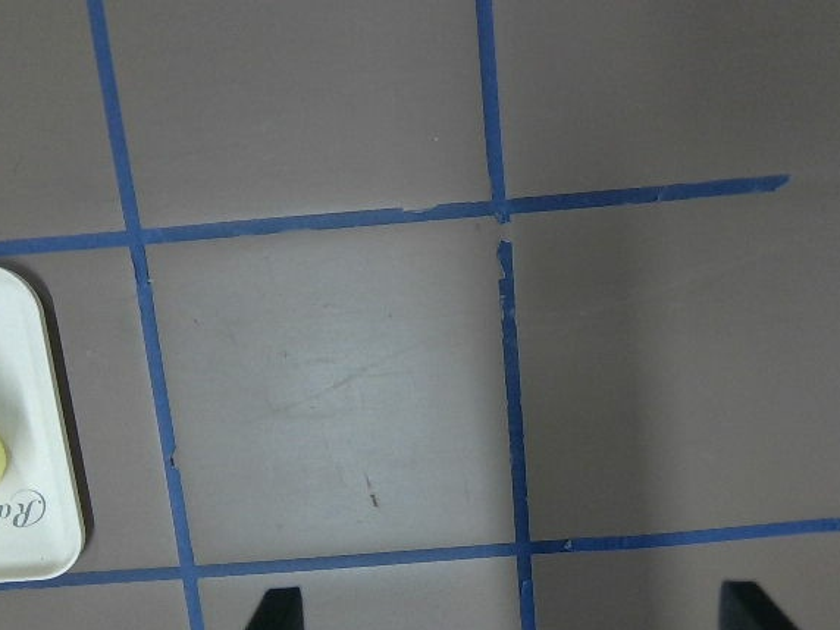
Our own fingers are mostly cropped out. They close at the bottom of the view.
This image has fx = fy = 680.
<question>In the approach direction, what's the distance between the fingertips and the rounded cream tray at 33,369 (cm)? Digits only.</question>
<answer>30.0</answer>
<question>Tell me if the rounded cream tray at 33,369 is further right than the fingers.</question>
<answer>No</answer>
